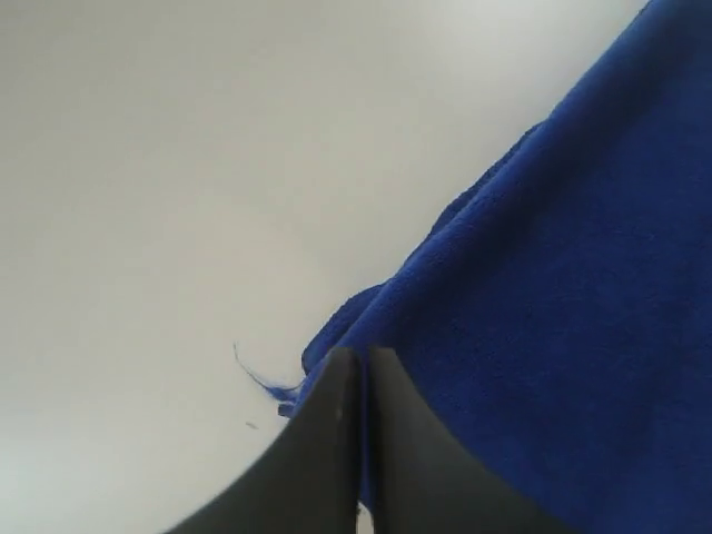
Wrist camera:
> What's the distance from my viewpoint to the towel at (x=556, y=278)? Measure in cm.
22.8 centimetres
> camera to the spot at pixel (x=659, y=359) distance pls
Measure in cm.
20.9 centimetres
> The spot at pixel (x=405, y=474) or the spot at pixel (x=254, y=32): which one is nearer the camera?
the spot at pixel (x=405, y=474)
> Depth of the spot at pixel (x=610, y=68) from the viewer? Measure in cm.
23.6 centimetres
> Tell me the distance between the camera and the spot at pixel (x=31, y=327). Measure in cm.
30.1 centimetres
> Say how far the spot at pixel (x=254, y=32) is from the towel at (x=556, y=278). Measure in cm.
22.5 centimetres
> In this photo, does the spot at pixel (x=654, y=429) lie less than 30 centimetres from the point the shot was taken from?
yes
